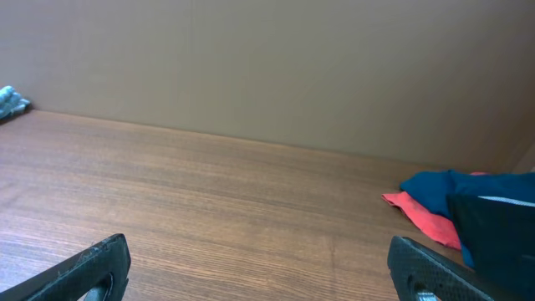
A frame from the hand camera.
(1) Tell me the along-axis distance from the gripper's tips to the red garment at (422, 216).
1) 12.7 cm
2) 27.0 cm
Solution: 2)
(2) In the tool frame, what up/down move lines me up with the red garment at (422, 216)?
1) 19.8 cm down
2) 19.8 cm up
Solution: 1)
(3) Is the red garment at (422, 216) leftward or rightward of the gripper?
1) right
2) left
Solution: 1)
